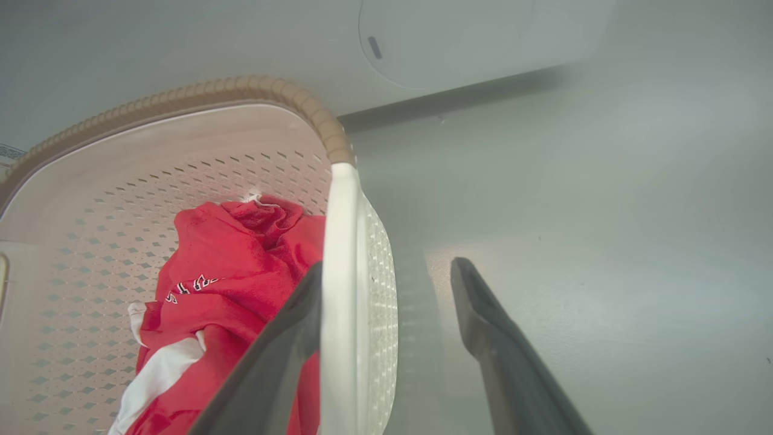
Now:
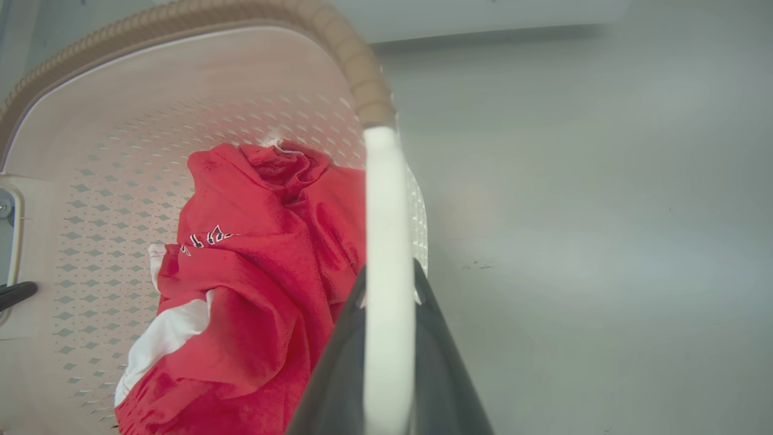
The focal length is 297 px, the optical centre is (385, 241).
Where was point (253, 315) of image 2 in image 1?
moved
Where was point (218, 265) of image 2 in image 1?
moved
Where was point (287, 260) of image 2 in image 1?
moved
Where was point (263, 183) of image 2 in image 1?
moved
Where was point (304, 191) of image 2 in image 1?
moved
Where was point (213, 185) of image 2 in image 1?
moved
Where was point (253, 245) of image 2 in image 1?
moved
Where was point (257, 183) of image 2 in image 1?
moved
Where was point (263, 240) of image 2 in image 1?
moved
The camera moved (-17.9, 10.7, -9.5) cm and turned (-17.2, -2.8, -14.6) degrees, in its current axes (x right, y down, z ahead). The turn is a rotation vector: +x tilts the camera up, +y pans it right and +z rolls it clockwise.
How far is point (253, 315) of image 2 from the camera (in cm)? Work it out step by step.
Same point in image 1: it moved, so can't triangulate
Depth by eye: about 16.9 cm
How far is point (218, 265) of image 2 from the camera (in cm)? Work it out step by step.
Same point in image 1: it moved, so can't triangulate
Depth by eye: about 17.6 cm
